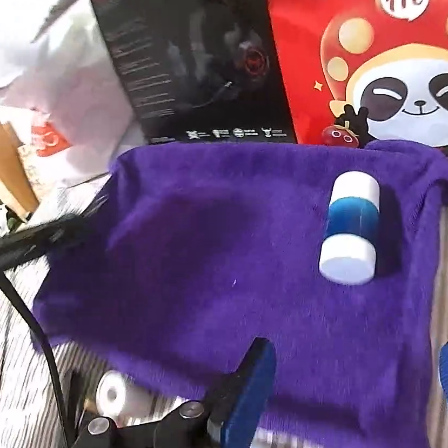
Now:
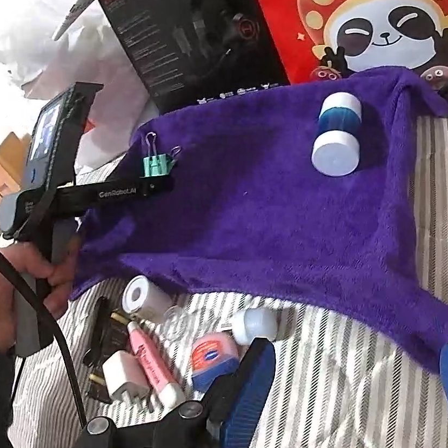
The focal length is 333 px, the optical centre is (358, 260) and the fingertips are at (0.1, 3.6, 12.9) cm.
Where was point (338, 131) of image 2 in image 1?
[355, 236]
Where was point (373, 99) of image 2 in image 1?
[395, 183]
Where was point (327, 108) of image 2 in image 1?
[342, 195]
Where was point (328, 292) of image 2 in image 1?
[330, 439]
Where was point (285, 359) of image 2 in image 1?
out of view
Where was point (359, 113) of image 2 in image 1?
[378, 203]
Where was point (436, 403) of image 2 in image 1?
out of view
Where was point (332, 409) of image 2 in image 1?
out of view
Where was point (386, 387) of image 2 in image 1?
out of view
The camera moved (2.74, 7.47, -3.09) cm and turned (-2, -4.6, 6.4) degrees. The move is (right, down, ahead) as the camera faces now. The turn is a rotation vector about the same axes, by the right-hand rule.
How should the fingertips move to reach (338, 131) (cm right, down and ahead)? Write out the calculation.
Match in image 1: (355, 236)
Lens distortion: too large to triangulate
Depth ≈ 23.8 cm
Right of the camera ≈ -1.5 cm
Down from the camera ≈ -9.8 cm
Offset = (right, down, depth) - fingertips = (-1.5, -9.8, 23.8) - (0.1, 3.6, 12.9) = (-1.6, -13.4, 10.9) cm
Would closing now pinch that exact spot? no
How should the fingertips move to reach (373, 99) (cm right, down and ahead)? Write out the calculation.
Match in image 1: (395, 183)
Lens distortion: too large to triangulate
Depth ≈ 28.1 cm
Right of the camera ≈ 1.4 cm
Down from the camera ≈ -14.8 cm
Offset = (right, down, depth) - fingertips = (1.4, -14.8, 28.1) - (0.1, 3.6, 12.9) = (1.3, -18.4, 15.2) cm
Would closing now pinch that exact spot? no
